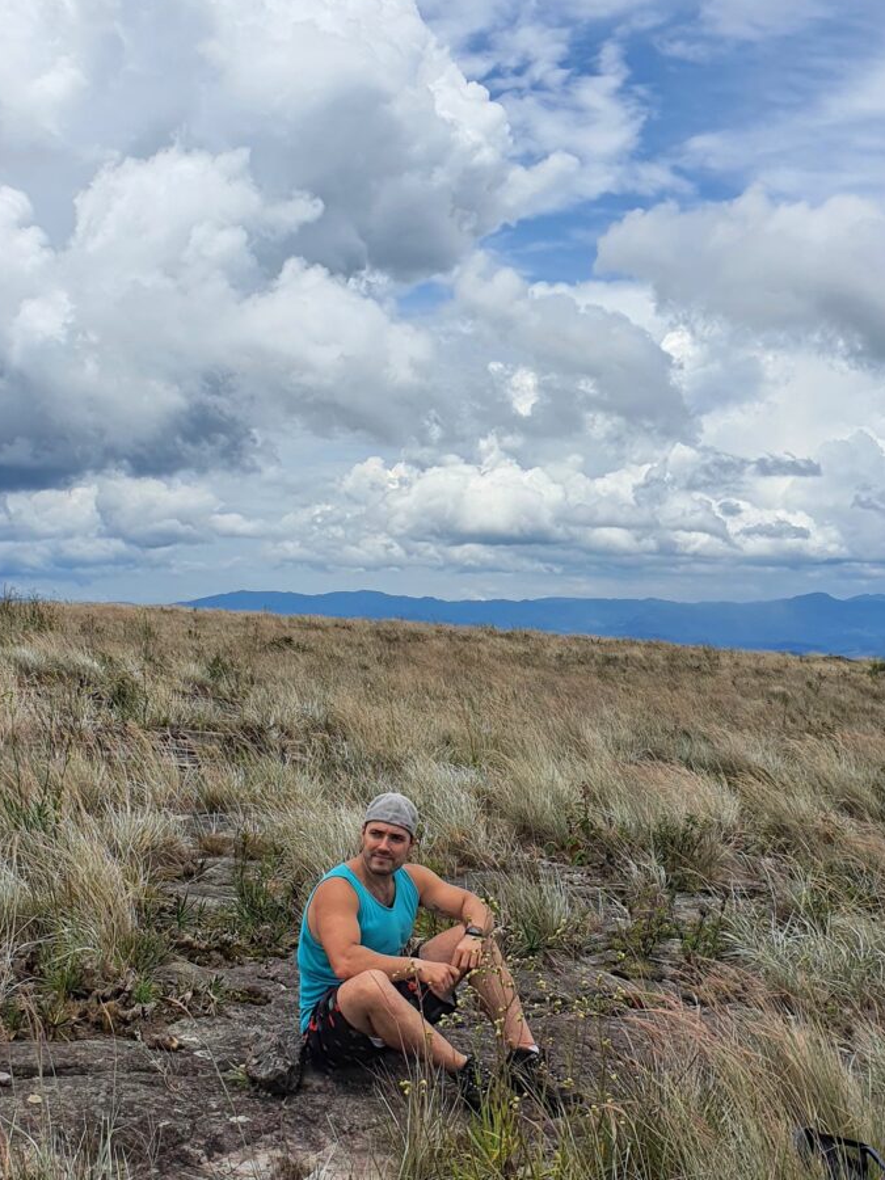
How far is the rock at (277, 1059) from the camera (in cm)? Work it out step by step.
Opposite edges: (283, 1029), (283, 1096)
Actual size ≈ 27.2 cm
Apparent size = 1096 - 1029 = 67 px
Focal length ≈ 1020 px
Depth = focal length · actual size / apparent size = 1020 · 27.2 / 67 = 414.1 cm
